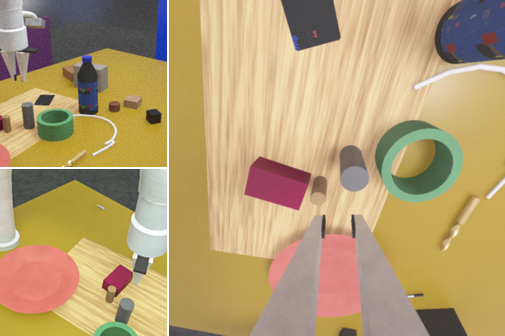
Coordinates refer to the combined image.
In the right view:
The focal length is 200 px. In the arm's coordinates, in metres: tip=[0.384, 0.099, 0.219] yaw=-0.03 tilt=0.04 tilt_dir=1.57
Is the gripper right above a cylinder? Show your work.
Cylinder: pixel (352, 169)
Spot straight below the gripper: (338, 154)
Gap right in the picture ≈ 0.016 m
Gap up in the picture ≈ 0.010 m, ignoring height (the point only appears below the landing spot because of the viewpoint)
Picture right, in the arm's axes = (cos(yaw), sin(yaw)) = (cos(-0.03), sin(-0.03)) = (1.000, -0.030)
Picture up, in the arm's axes = (-sin(yaw), cos(yaw)) = (0.030, 1.000)
Move = gap right × picture right + gap up × picture up = 0.016 × (1.000, -0.030) + 0.010 × (0.030, 1.000) = (0.016, 0.010) m
New position = tip + move = (0.384, 0.099) + (0.016, 0.010) = (0.400, 0.109) m
Distance to move = √(0.016² + 0.010²) = 0.019 m
Lined up (within 0.02 m)? 0.019 < 0.02, so yes
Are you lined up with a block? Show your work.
Block: pixel (276, 183)
Spot straight below the gripper: (338, 154)
Gap right in the picture ≈ -0.082 m
Gap up in the picture ≈ -0.027 m
Picture right, in the arm's axes = (cos(yaw), sin(yaw)) = (cos(-0.03), sin(-0.03)) = (1.000, -0.030)
Picture up, in the arm's axes = (-sin(yaw), cos(yaw)) = (0.030, 1.000)
Move = gap right × picture right + gap up × picture up = -0.082 × (1.000, -0.030) + (-0.027) × (0.030, 1.000) = (-0.083, -0.025) m
New position = tip + move = (0.384, 0.099) + (-0.083, -0.025) = (0.301, 0.074) m
Distance to move = √((-0.083)² + (-0.025)²) = 0.087 m
Lined up (within 0.02 m)? 0.087 ≥ 0.02, so no
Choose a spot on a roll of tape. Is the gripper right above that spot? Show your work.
Roll of tape: pixel (430, 177)
Spot straight below the gripper: (338, 154)
Gap right in the picture ≈ 0.130 m
Gap up in the picture ≈ -0.027 m
Picture right, in the arm's axes = (cos(yaw), sin(yaw)) = (cos(-0.03), sin(-0.03)) = (1.000, -0.030)
Picture up, in the arm's axes = (-sin(yaw), cos(yaw)) = (0.030, 1.000)
Move = gap right × picture right + gap up × picture up = 0.130 × (1.000, -0.030) + (-0.027) × (0.030, 1.000) = (0.129, -0.031) m
New position = tip + move = (0.384, 0.099) + (0.129, -0.031) = (0.513, 0.068) m
Distance to move = √(0.129² + (-0.031)²) = 0.133 m
Lined up (within 0.02 m)? 0.133 ≥ 0.02, so no
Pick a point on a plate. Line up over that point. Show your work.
Plate: pixel (332, 275)
Spot straight below the gripper: (338, 154)
Gap right in the picture ≈ -0.013 m
Gap up in the picture ≈ -0.252 m
Picture right, in the arm's axes = (cos(yaw), sin(yaw)) = (cos(-0.03), sin(-0.03)) = (1.000, -0.030)
Picture up, in the arm's axes = (-sin(yaw), cos(yaw)) = (0.030, 1.000)
Move = gap right × picture right + gap up × picture up = -0.013 × (1.000, -0.030) + (-0.252) × (0.030, 1.000) = (-0.021, -0.252) m
New position = tip + move = (0.384, 0.099) + (-0.021, -0.252) = (0.363, -0.153) m
Distance to move = √((-0.021)² + (-0.252)²) = 0.253 m
Already lined up (within 0.02 m)? 0.253 ≥ 0.02, so no
